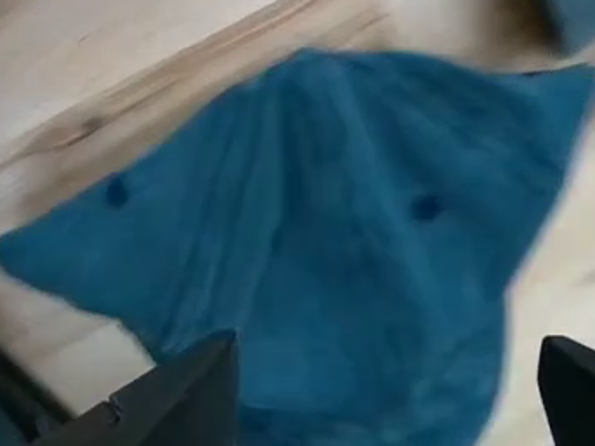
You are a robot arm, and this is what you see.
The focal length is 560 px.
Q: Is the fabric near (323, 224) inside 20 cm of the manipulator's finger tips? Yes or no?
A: Yes
